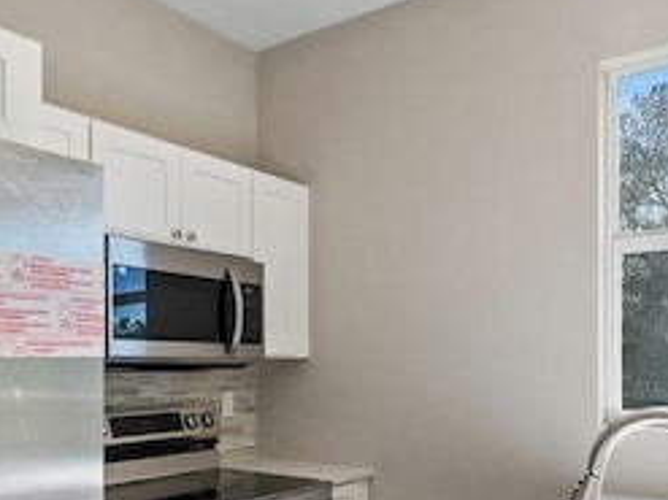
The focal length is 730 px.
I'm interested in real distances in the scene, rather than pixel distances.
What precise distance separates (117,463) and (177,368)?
46 centimetres

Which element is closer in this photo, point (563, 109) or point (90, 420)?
point (90, 420)

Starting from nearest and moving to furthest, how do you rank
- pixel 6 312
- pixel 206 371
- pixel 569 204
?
pixel 6 312
pixel 569 204
pixel 206 371

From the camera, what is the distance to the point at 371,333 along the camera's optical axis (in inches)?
113

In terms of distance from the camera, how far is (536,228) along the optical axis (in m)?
2.54

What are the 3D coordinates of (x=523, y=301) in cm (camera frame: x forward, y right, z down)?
(253, 64, 19)

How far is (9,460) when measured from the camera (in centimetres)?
150

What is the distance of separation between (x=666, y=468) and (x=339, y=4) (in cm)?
204

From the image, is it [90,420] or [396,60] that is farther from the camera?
[396,60]

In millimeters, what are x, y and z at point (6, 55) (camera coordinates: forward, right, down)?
(1939, -846, -484)

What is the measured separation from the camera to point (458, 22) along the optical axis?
283 centimetres

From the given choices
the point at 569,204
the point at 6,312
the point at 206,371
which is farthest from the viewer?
the point at 206,371

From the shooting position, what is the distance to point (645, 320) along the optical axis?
237cm

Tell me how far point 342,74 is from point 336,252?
0.72 metres

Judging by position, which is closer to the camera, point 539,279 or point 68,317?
point 68,317

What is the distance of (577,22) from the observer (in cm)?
257

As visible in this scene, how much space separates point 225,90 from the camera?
3.23 meters

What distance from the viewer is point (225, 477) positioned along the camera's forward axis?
8.78 ft

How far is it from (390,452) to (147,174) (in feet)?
4.45

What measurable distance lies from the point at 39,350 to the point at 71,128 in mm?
862

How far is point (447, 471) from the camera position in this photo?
259 centimetres

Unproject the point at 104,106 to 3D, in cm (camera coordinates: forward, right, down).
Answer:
(268, -83, -49)

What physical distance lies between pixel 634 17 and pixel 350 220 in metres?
1.18
